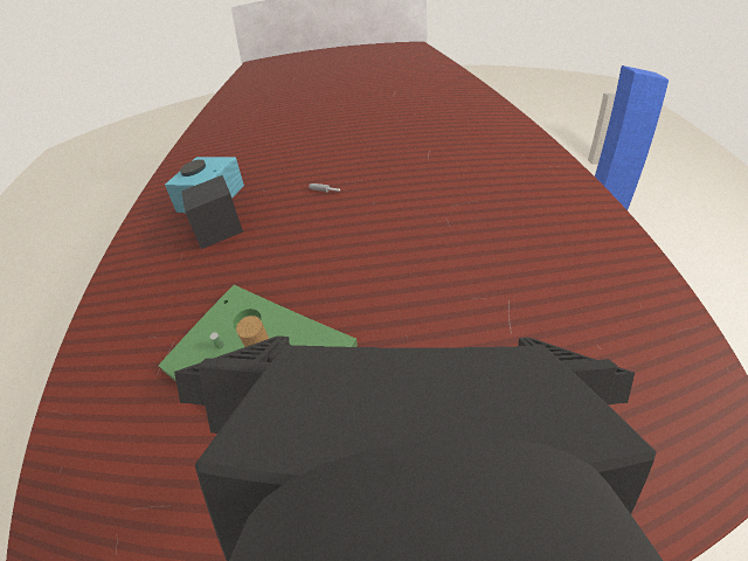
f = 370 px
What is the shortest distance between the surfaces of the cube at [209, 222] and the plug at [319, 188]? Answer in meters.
0.104 metres
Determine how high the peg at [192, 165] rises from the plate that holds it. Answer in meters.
0.006 metres
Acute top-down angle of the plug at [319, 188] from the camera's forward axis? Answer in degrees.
65°
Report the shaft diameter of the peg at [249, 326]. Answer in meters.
0.018 metres
